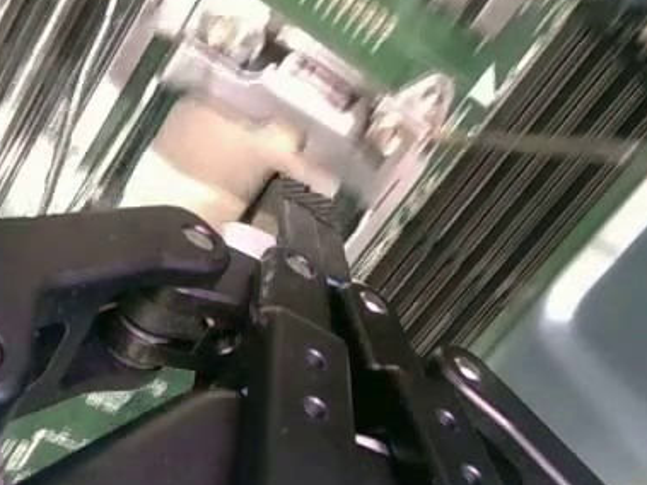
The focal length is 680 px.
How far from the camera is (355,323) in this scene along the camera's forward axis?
122mm

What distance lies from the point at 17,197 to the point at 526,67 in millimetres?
123

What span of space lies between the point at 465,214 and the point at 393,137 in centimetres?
3.1

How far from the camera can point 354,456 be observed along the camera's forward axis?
8.1cm

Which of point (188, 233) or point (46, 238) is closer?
point (46, 238)

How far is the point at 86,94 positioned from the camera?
0.144 metres

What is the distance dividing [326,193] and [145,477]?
10.1 cm

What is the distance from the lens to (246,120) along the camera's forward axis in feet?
0.488

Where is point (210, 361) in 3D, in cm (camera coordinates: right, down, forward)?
(-1.9, 2.0, 11.3)

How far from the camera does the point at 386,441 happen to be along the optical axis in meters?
0.100

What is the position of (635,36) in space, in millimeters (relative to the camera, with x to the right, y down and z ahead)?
(67, -45, 155)

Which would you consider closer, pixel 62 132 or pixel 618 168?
pixel 62 132

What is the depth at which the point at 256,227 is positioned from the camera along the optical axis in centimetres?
15.4

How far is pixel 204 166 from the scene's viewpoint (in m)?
0.150

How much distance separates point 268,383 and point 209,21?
0.086m

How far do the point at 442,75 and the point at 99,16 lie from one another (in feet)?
0.257

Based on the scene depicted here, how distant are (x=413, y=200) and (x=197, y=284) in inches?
3.13

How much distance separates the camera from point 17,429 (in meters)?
0.180

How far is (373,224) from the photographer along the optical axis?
0.174 meters

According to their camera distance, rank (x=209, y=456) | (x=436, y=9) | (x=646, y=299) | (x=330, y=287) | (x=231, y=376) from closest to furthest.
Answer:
(x=209, y=456) < (x=231, y=376) < (x=330, y=287) < (x=436, y=9) < (x=646, y=299)

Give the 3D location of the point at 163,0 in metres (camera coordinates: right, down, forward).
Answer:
(-0.034, -0.051, 0.139)

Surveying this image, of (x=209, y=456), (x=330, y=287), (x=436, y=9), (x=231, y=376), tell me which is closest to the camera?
(x=209, y=456)

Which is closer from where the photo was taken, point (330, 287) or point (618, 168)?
point (330, 287)
